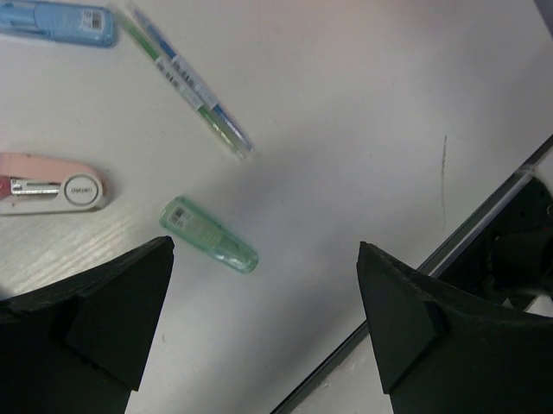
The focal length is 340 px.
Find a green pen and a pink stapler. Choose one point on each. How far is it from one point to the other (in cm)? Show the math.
Green pen: pixel (164, 65), depth ≈ 26.7 cm
Pink stapler: pixel (37, 185), depth ≈ 22.1 cm
Gap across the image ≈ 12.0 cm
Depth gap = 26.7 − 22.1 = 4.6 cm
Distance = √(gap across the image² + depth gap²) = √(12.0² + 4.6²) = 12.9 cm
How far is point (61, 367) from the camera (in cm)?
7.5
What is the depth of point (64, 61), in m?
0.25
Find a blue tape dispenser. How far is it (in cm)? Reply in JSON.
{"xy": [60, 21], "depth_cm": 23.6}
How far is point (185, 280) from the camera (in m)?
0.27
